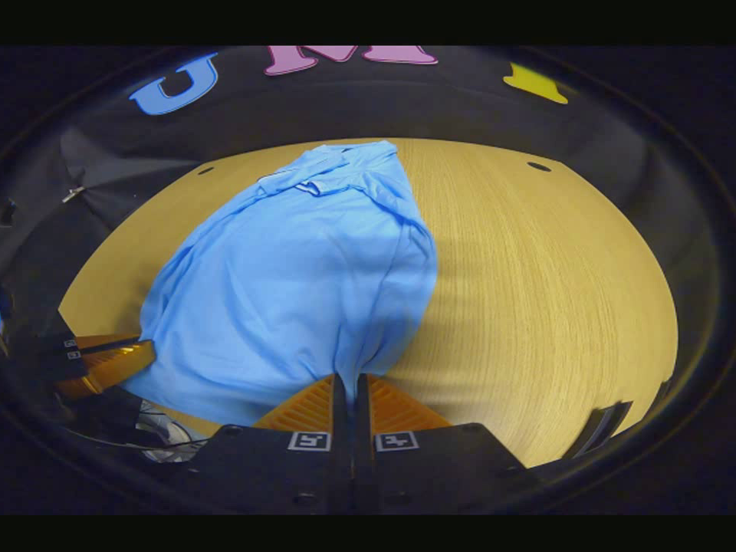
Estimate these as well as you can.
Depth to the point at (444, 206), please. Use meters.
0.276 m
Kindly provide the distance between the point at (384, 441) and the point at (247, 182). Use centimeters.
51.6 cm
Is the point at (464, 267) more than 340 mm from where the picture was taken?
no
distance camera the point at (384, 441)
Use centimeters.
6.2 cm
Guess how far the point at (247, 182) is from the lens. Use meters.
0.398 m
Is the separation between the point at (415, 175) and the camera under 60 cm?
yes
